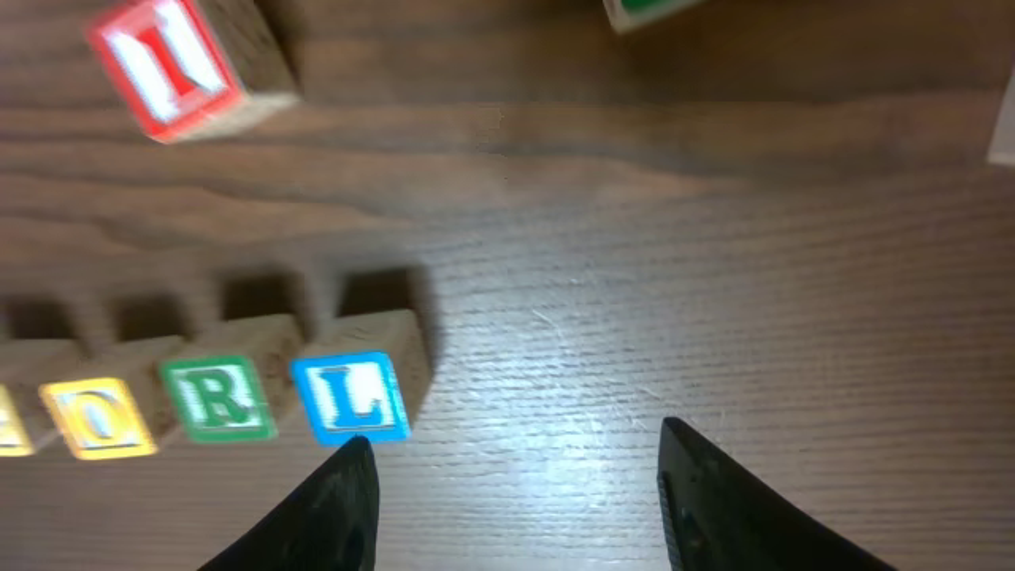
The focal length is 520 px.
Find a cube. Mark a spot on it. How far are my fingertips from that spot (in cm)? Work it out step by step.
Where the fingertips would meet: pixel (501, 472), depth ≈ 9.5 cm
Cube: pixel (187, 53), depth ≈ 12.2 cm
Forward = object depth − fingertip depth = 12.2 − 9.5 = 2.7 cm
Right of the fingertips ≈ -7.5 cm
Down from the fingertips ≈ -9.0 cm
Distance = √(forward² + right² + down²) = √(2.7² + (-7.5)² + (-9.0)²) = 12.0 cm
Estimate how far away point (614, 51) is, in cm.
13.9
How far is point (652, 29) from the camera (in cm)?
13.6
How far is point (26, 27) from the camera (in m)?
0.15
